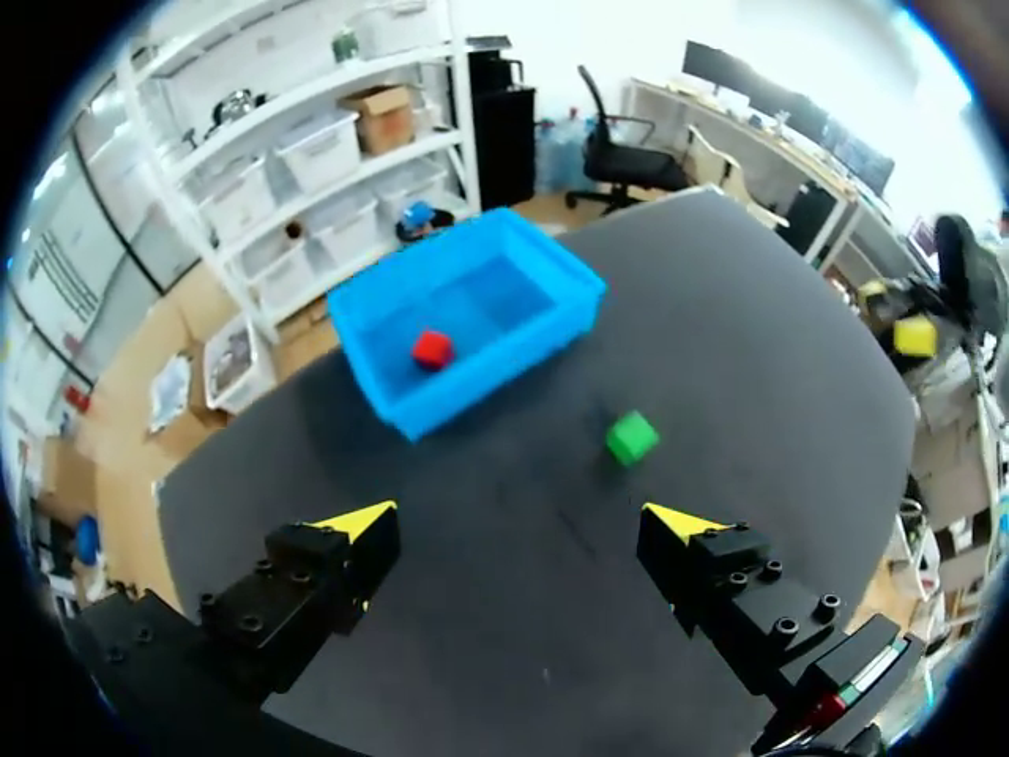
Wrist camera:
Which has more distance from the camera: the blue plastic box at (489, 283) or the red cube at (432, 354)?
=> The blue plastic box
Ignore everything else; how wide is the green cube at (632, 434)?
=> Approx. 1.6 inches
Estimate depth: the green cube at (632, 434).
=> Approx. 10.6 inches
